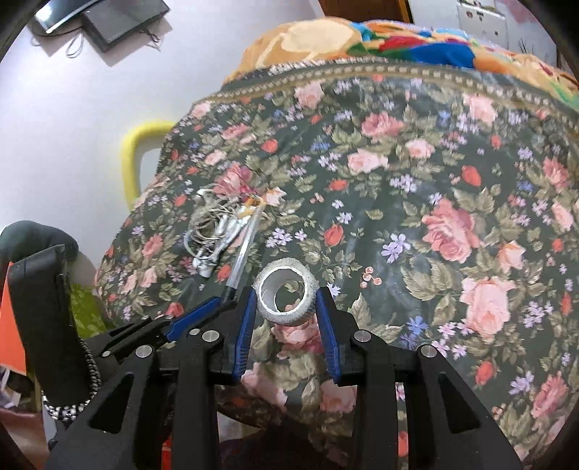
[request] Tell me which of the surface at (358, 153) and the surface at (430, 179) sits nearer to the lens.
[reply] The surface at (430, 179)
[request] Kindly provide the distance between the surface at (358, 153) and the surface at (232, 127). Measure in inches.
[reply] 10.6 inches
[request] camera to the surface at (232, 127) distance pls
Measure in inches.
[reply] 15.6 inches
[request] Need the closer of the surface at (203, 144) and the surface at (262, 244) to the camera.
[reply] The surface at (262, 244)
[request] For the surface at (159, 285) and the surface at (231, 380), whose distance to the camera is larger?
[reply] The surface at (159, 285)
[request] What is the true 3D distance from the surface at (430, 179) to the surface at (203, 144) (inches)?
[reply] 15.2 inches
